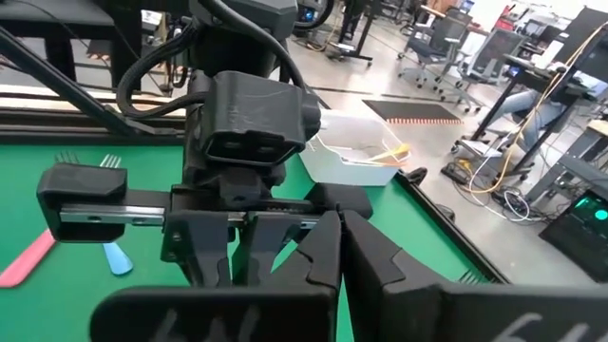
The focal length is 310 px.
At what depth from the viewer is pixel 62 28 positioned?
0.688 meters

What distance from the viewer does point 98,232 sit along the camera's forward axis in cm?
17.5

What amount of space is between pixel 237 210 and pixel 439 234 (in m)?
0.484

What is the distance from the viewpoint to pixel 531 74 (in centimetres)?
254.1

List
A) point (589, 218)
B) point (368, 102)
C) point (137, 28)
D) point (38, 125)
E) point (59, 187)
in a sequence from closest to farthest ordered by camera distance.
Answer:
point (59, 187), point (38, 125), point (137, 28), point (589, 218), point (368, 102)

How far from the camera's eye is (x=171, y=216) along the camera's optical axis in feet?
0.499

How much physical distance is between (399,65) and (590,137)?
348.6cm

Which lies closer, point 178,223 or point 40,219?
point 178,223

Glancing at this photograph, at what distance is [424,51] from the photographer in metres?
4.684

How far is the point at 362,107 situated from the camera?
138.62 inches

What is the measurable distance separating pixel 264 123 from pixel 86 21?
0.807 meters

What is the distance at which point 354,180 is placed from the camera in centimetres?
59.6

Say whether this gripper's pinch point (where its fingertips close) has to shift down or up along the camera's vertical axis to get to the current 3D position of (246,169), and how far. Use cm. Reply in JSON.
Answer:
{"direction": "up", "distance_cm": 2.1}

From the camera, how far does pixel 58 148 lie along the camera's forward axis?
0.449 meters

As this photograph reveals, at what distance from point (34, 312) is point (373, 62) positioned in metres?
5.369

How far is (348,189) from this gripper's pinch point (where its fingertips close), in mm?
106

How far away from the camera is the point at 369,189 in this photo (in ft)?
2.026

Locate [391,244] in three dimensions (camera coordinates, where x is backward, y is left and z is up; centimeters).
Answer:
(-7.8, -2.1, -1.8)

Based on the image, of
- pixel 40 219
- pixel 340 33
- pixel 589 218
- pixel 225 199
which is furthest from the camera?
pixel 340 33

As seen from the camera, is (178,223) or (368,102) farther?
(368,102)

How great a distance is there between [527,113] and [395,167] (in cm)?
324.7

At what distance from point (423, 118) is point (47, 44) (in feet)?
12.365

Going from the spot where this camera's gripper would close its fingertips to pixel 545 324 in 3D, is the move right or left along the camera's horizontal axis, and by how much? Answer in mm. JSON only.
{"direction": "right", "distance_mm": 16}

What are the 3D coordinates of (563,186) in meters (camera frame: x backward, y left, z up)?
(-2.522, -2.098, -0.110)

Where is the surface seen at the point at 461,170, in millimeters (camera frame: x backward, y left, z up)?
(-2884, -1421, 26)

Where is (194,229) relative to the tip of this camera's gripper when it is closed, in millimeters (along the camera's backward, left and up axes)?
(-48, 69, -10)

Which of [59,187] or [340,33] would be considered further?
[340,33]
